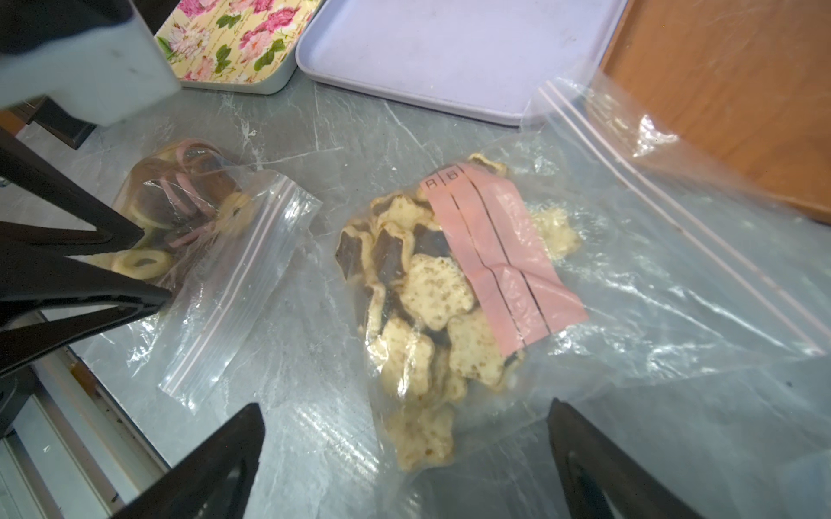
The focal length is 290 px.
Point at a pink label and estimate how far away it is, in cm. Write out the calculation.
Location: (529, 307)
Edge pixels: (461, 164), (545, 336)
Span in the image = √((545 - 461)² + (336 - 164)²) = 191 px
True span ≈ 8.3 cm
Depth = focal length · true span / span in the image = 290 · 8.3 / 191 = 12.6 cm
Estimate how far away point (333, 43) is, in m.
0.251
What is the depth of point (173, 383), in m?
0.181
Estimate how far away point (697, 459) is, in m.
0.106
